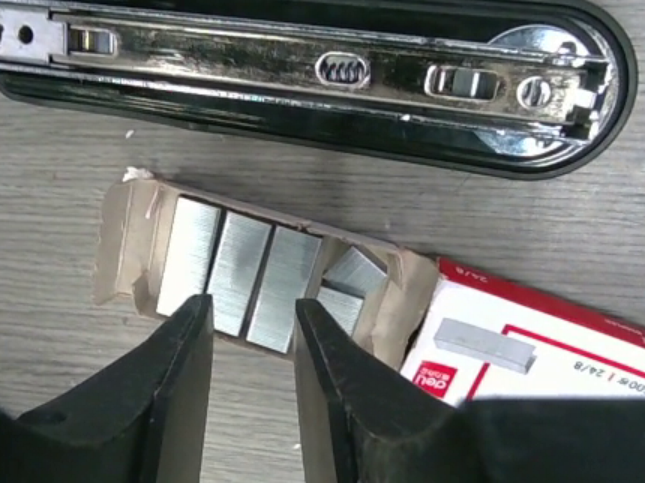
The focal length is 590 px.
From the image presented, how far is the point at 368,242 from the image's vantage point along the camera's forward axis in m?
0.158

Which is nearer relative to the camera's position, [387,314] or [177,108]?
[177,108]

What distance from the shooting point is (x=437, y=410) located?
80 mm

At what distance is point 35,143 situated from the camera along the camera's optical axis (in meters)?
0.162

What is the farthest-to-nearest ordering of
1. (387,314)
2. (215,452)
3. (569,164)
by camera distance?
1. (215,452)
2. (387,314)
3. (569,164)

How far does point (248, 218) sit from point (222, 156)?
0.062 feet

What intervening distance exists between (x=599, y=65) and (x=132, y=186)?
11.4 centimetres

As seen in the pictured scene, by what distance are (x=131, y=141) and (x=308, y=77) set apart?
6.3 centimetres

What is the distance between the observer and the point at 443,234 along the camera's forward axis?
0.158 meters

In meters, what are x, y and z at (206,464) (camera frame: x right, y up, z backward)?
(-0.039, -0.074, -0.193)

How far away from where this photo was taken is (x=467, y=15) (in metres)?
0.132

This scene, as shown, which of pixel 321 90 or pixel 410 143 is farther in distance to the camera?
pixel 410 143

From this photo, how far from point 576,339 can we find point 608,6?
7.7cm

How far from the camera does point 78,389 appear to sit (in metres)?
0.085

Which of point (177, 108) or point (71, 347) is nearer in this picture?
point (177, 108)

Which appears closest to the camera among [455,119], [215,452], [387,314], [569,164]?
[455,119]

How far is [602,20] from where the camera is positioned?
132 millimetres

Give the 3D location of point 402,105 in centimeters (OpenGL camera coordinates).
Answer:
(1.6, 2.7, -12.0)

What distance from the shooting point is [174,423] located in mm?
82

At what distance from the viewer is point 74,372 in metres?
0.187

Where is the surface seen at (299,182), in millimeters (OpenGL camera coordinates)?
(-6, 16, -158)

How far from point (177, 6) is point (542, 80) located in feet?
0.265
